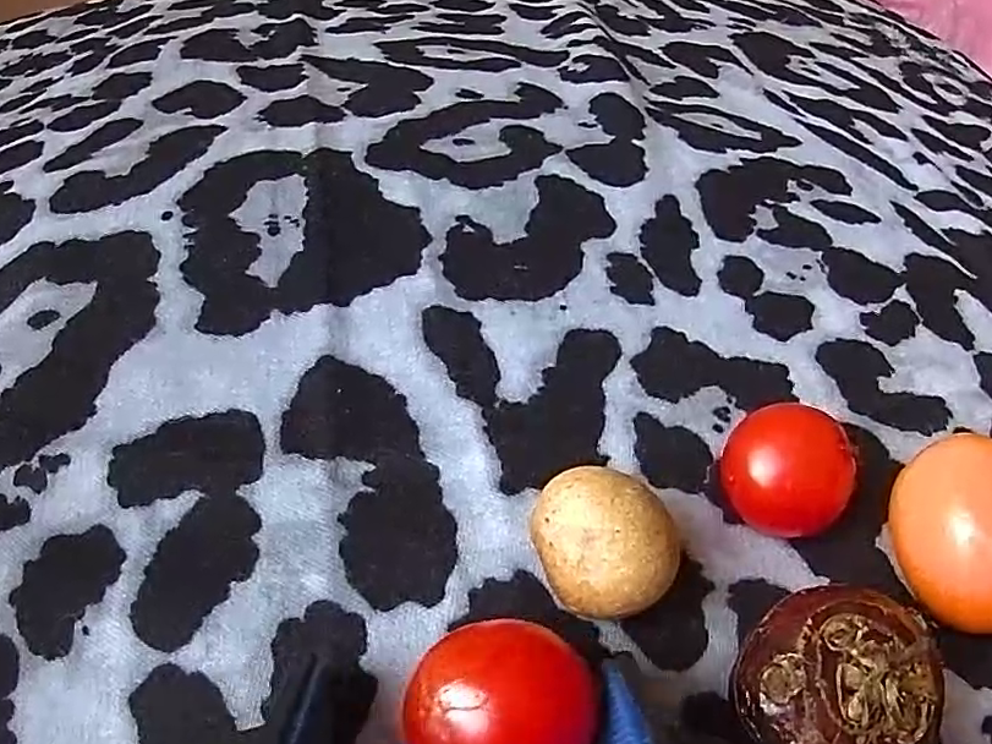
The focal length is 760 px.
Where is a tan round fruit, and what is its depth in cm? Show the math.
Position in the image: (603, 543)
Opposite edges: (577, 467), (637, 614)
Size in pixels = √((637 - 577)² + (614 - 467)²) = 159 px
Physical size ≈ 2.8 cm
Distance = focal length × physical size / size in pixels = 760 × 2.8 / 159 = 13.4 cm
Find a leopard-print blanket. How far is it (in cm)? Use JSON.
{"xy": [171, 321], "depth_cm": 17.6}
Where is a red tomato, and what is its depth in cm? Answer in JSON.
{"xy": [499, 712], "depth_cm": 10.5}
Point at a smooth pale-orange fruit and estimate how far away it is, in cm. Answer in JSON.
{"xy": [976, 531], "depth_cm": 11.8}
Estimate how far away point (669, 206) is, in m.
0.21
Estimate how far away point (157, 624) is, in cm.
13.2
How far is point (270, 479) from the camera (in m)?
0.15
